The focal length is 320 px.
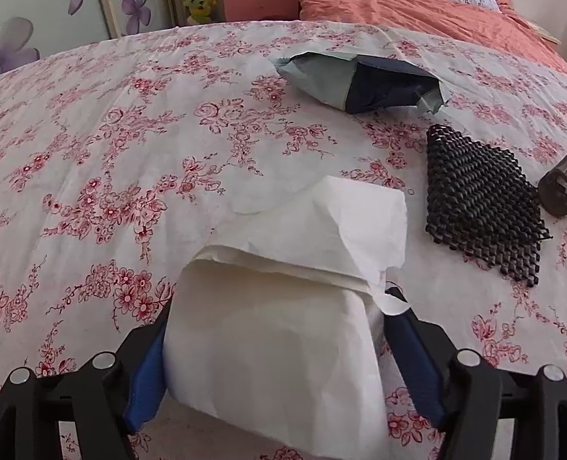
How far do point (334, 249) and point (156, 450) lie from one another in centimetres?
9.7

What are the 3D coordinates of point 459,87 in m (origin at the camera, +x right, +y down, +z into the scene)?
(0.154, -0.122, 0.229)

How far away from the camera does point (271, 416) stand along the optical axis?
7.3 cm

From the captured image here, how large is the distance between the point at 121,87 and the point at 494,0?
7.716ft

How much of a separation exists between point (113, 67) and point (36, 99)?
0.324 feet

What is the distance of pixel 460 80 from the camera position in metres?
0.24

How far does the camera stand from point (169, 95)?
22.0 centimetres

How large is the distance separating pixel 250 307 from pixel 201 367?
0.077 ft

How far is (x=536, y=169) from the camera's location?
17.1 centimetres

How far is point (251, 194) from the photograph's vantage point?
16.0 cm

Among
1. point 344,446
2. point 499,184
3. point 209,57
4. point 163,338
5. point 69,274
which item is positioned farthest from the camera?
point 209,57

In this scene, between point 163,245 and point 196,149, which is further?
point 196,149

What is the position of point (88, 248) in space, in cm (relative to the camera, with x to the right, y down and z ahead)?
(-9.9, 1.1, 14.2)

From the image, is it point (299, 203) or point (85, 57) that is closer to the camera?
point (299, 203)

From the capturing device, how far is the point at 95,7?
971 millimetres

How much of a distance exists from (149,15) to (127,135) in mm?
1891

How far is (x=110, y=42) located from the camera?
32.2 cm

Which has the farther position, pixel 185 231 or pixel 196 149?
pixel 196 149

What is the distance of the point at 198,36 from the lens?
0.977 feet

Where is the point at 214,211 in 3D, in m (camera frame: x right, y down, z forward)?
(-0.034, -0.009, 0.154)

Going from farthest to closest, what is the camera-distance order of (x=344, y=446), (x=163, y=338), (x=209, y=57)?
(x=209, y=57) > (x=163, y=338) > (x=344, y=446)

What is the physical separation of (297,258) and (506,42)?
66.22 inches

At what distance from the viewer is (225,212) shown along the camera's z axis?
0.15m
